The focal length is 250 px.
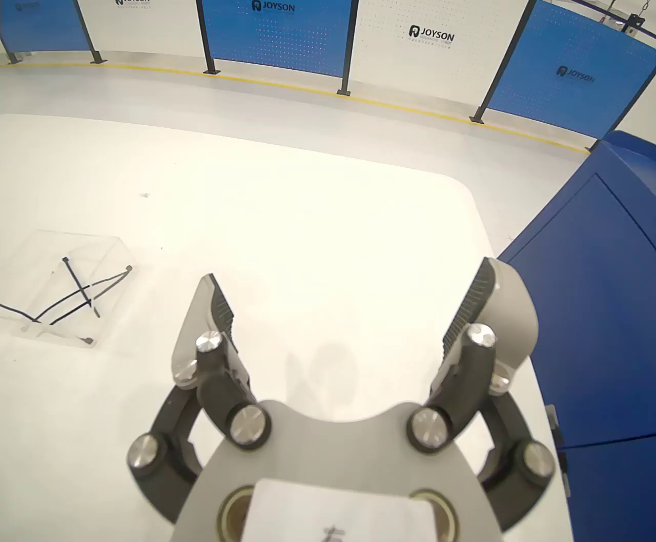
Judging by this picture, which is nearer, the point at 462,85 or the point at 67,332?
the point at 67,332

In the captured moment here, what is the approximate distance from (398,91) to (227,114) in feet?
5.67

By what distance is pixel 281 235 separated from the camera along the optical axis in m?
0.30

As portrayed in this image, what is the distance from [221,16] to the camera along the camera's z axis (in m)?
2.20

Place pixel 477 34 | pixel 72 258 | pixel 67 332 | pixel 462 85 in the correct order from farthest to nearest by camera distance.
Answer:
pixel 462 85
pixel 477 34
pixel 72 258
pixel 67 332

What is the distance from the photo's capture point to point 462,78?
7.425ft

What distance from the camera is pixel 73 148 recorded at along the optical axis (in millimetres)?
366

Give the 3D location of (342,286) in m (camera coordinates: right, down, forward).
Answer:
(0.016, 0.025, 0.260)

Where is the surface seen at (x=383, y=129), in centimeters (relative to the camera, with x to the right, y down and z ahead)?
(49.8, -119.4, 217.4)

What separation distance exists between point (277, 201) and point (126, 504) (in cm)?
31.1

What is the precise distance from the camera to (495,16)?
1.85 metres

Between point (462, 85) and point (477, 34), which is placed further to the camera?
point (462, 85)

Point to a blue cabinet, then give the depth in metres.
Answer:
[589,308], 0.258 metres

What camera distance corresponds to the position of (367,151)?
1.90m

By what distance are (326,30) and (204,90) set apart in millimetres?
1304

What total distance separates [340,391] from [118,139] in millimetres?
510

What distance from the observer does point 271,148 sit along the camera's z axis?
40.7 centimetres

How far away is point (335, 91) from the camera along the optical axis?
8.487ft
